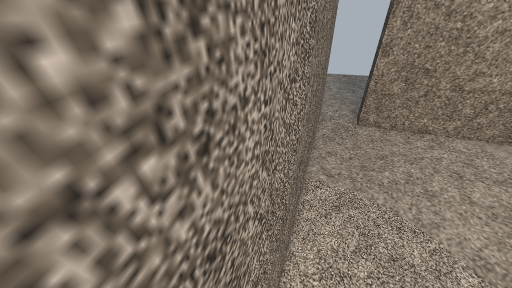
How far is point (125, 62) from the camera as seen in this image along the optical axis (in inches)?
2.78

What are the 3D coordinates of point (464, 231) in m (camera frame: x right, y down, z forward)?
(1.092, 0.458, 1.034)

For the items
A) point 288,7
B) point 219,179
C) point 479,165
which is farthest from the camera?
point 479,165

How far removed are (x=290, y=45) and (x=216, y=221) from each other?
268 mm

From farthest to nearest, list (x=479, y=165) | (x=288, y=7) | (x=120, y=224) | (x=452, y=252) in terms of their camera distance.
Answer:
(x=479, y=165), (x=452, y=252), (x=288, y=7), (x=120, y=224)

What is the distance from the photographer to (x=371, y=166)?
4.719ft

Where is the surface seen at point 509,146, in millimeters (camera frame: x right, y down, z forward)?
(1947, 19, 1516)

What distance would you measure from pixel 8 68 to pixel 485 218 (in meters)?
1.728

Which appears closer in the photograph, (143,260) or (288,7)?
(143,260)

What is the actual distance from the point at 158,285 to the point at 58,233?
0.230 ft

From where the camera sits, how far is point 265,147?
267 millimetres

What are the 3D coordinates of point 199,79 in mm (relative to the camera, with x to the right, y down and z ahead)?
(-32, -36, 111)

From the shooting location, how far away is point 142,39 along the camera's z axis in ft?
0.247

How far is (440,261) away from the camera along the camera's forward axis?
0.932 m

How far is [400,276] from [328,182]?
23.07 inches

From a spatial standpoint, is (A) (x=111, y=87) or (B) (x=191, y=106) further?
(B) (x=191, y=106)

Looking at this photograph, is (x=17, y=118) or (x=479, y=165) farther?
(x=479, y=165)

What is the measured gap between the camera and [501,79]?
131.8 centimetres

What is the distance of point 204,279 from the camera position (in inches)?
6.35

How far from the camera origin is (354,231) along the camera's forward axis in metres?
1.069

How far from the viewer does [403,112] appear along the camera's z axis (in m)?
1.650

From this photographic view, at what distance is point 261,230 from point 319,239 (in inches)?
33.97

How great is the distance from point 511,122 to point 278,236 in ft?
6.688
